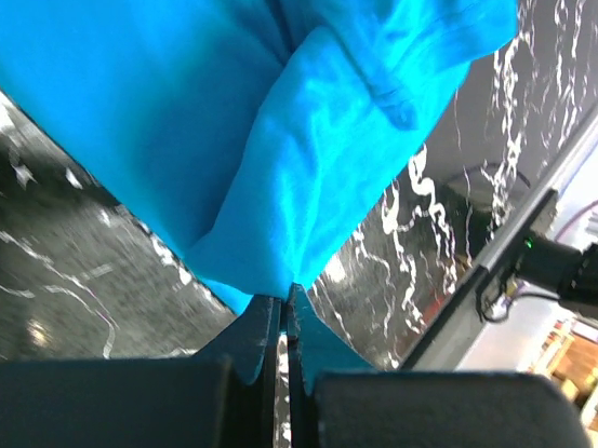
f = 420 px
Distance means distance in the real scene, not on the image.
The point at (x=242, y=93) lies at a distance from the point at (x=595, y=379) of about 410.3 cm.
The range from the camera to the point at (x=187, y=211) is 17.7 cm.
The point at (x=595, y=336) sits 340.8 cm from the camera.
